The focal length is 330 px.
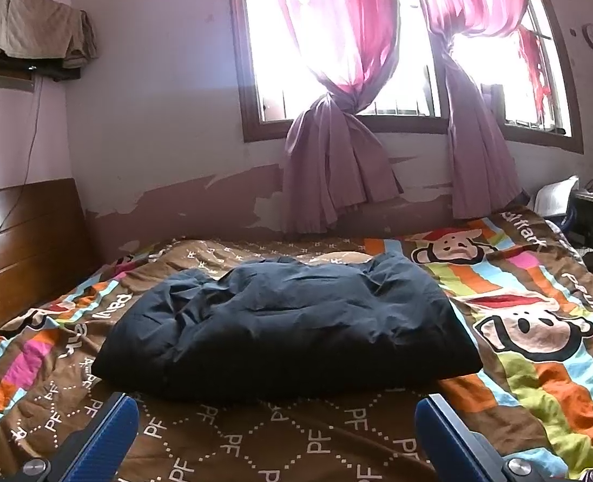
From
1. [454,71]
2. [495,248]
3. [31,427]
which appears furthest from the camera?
[454,71]

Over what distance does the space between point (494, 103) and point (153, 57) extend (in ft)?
5.21

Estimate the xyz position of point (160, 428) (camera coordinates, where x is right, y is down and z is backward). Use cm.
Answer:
(-17.0, 22.7, -33.8)

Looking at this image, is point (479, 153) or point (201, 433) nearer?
point (201, 433)

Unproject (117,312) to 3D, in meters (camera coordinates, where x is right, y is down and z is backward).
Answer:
(-0.478, 0.177, -0.776)

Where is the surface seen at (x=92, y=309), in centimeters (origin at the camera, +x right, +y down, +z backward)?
(-58.5, 17.7, -81.0)

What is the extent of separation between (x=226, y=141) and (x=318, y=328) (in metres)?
1.17

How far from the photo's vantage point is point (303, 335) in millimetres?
378

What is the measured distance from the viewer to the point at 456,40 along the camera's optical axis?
125.2 centimetres

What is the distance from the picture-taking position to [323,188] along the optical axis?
1.29 meters

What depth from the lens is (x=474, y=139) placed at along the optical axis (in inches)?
49.24

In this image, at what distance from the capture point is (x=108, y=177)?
139.8cm

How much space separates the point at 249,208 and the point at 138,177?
0.55m

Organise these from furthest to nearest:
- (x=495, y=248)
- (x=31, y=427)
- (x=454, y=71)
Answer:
(x=454, y=71), (x=495, y=248), (x=31, y=427)

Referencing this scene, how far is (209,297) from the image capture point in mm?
487

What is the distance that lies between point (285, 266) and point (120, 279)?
726mm

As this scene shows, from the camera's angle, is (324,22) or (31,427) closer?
(31,427)

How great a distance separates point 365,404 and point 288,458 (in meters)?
0.11

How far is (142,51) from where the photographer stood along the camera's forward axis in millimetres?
1280

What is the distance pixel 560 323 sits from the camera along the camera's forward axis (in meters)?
0.55

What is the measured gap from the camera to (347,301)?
0.43 meters

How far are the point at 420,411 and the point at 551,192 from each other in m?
1.63

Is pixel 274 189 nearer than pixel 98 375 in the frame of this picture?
No
